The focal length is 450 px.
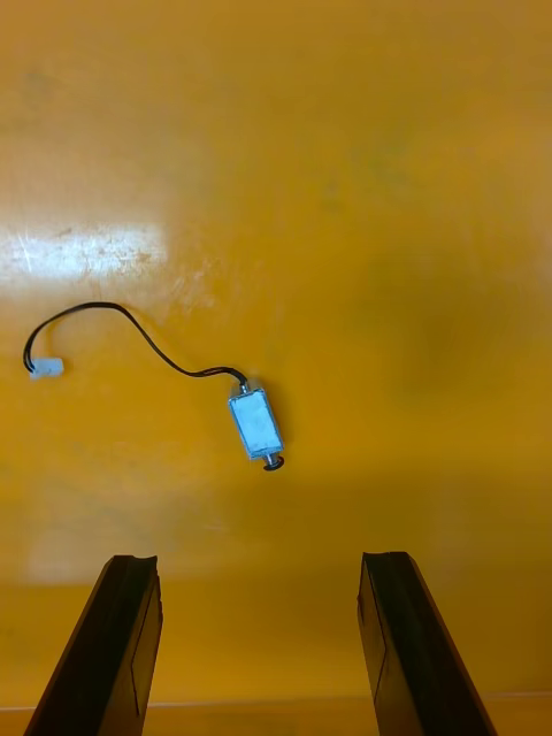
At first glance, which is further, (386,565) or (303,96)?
(303,96)

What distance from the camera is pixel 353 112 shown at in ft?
0.412

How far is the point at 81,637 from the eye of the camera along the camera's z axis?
77 mm

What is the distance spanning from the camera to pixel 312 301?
0.445 feet

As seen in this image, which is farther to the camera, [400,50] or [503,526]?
[503,526]

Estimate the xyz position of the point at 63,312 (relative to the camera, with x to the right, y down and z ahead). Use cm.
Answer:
(-6.0, -1.3, 13.5)

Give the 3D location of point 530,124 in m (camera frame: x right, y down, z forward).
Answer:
(0.075, -0.066, 0.126)

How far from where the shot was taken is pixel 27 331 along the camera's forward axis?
13.7 centimetres

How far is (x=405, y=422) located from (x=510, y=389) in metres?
0.034

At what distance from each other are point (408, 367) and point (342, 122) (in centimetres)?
7.4

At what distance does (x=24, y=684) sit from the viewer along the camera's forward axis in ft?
0.534

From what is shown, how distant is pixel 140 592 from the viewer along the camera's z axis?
87mm

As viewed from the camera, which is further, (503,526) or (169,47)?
(503,526)

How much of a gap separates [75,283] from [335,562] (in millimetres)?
124

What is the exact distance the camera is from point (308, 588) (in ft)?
0.509

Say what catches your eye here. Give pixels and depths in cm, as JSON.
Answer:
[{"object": "black lead", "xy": [143, 332], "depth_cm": 13.7}]

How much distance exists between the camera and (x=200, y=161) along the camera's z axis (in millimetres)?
128

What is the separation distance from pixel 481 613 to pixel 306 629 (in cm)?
6.2
